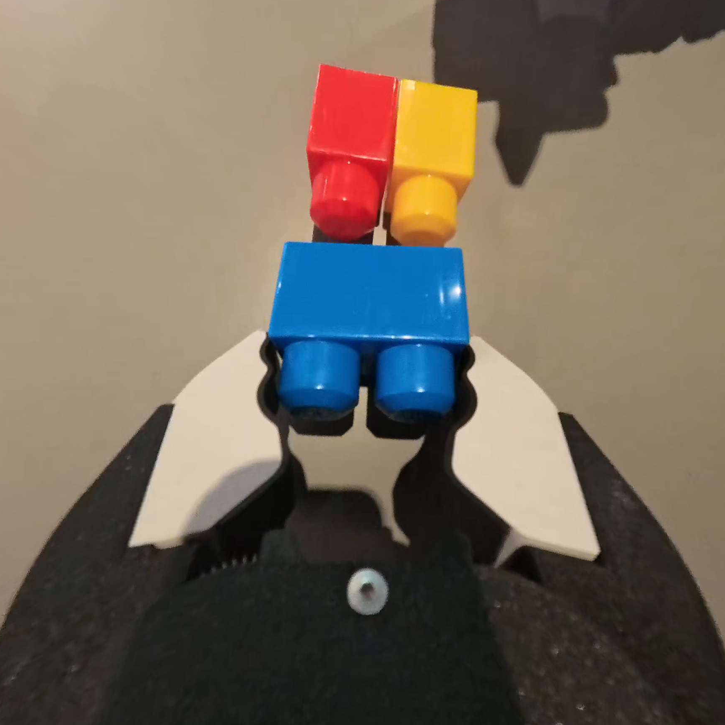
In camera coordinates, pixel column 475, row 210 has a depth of 16.0 centimetres.
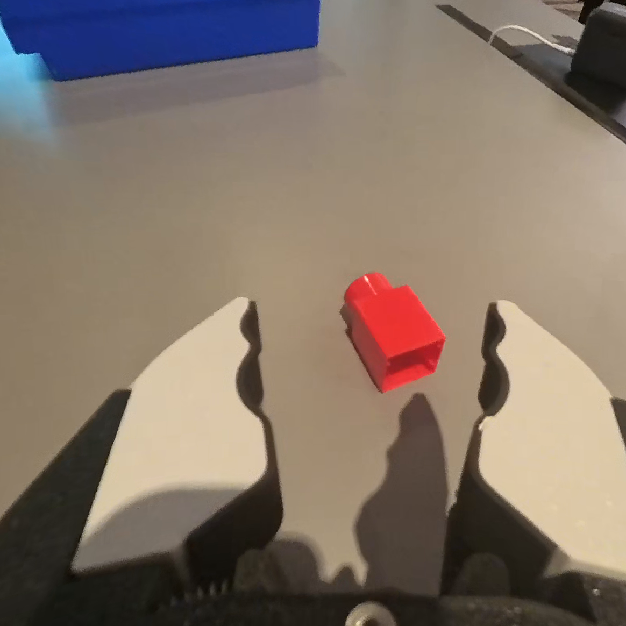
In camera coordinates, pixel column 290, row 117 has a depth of 40.3 centimetres.
